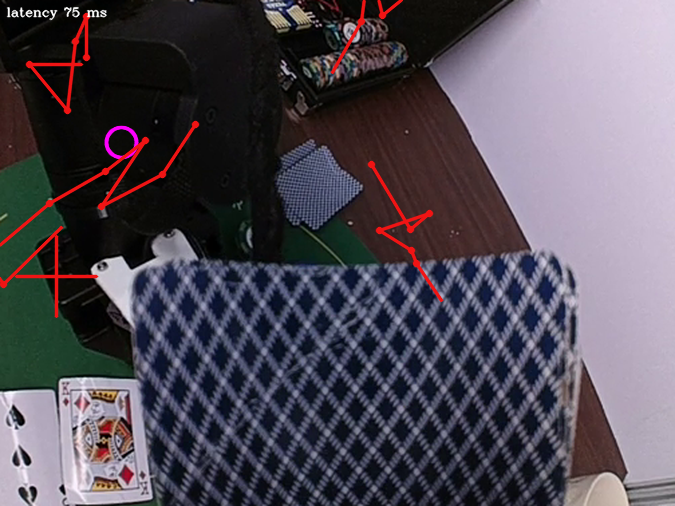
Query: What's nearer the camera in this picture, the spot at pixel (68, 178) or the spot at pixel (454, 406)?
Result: spot at pixel (454, 406)
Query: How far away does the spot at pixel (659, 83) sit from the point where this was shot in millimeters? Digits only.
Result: 426
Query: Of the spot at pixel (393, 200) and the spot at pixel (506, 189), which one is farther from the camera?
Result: spot at pixel (506, 189)
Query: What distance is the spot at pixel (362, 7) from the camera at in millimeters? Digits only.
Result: 568
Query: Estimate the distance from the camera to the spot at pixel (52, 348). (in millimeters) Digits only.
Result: 265
